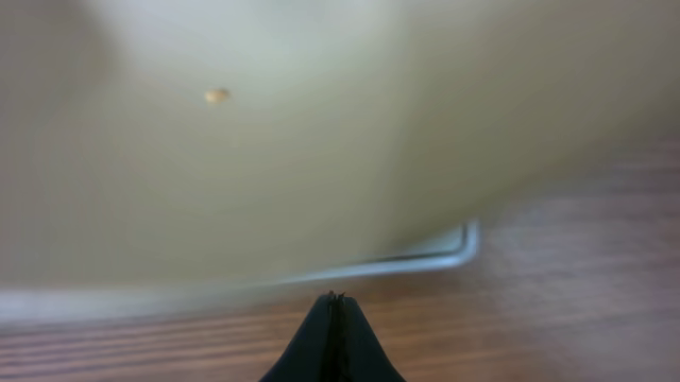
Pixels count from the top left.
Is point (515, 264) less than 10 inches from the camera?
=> yes
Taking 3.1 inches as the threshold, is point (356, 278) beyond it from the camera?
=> yes
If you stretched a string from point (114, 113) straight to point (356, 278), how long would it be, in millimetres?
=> Around 120 millimetres.
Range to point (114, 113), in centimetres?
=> It's about 13.1 centimetres away.
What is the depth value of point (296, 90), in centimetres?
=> It's 13.6 centimetres away.
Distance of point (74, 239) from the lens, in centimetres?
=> 13.7 centimetres.
